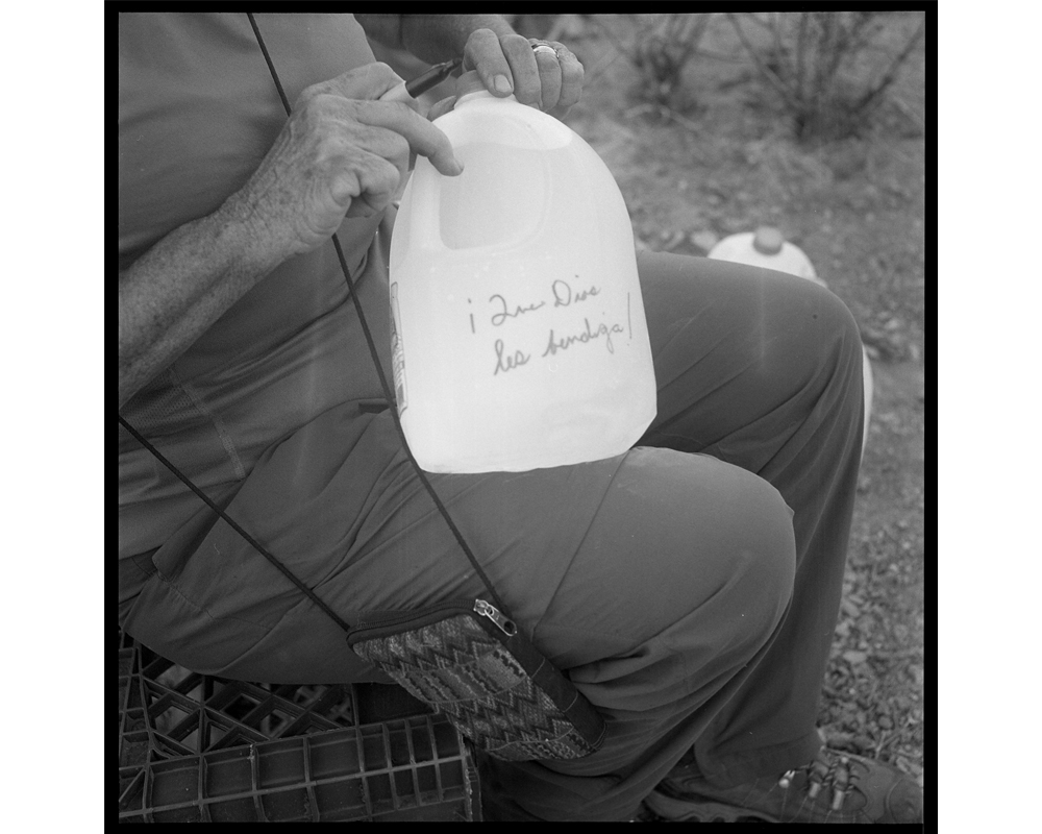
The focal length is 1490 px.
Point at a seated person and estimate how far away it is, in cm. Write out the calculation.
Position in the image: (338, 476)
Opposite edges: (119, 145), (919, 814)
Size in pixels = √((919 − 119)² + (814 − 145)²) = 1043 px
Physical size ≈ 70.2 cm
Distance = focal length × physical size / size in pixels = 1490 × 70.2 / 1043 = 100.3 cm
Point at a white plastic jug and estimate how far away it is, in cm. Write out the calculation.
Position in the image: (516, 299)
Opposite edges: (475, 74), (528, 468)
Size in pixels = √((528 − 475)² + (468 − 74)²) = 398 px
Physical size ≈ 24.7 cm
Distance = focal length × physical size / size in pixels = 1490 × 24.7 / 398 = 92.5 cm
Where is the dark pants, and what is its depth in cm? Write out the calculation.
Position in the image: (578, 545)
Opposite edges: (130, 629), (849, 498)
Size in pixels = √((849 − 130)² + (629 − 498)²) = 731 px
Physical size ≈ 49.7 cm
Distance = focal length × physical size / size in pixels = 1490 × 49.7 / 731 = 101.3 cm
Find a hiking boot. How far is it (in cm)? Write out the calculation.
Position in the image: (796, 793)
Opposite edges: (644, 800), (921, 791)
Size in pixels = √((921 − 644)² + (800 − 791)²) = 277 px
Physical size ≈ 22.3 cm
Distance = focal length × physical size / size in pixels = 1490 × 22.3 / 277 = 120.0 cm
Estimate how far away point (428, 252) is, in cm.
92.1
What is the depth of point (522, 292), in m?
0.91
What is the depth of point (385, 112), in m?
0.91
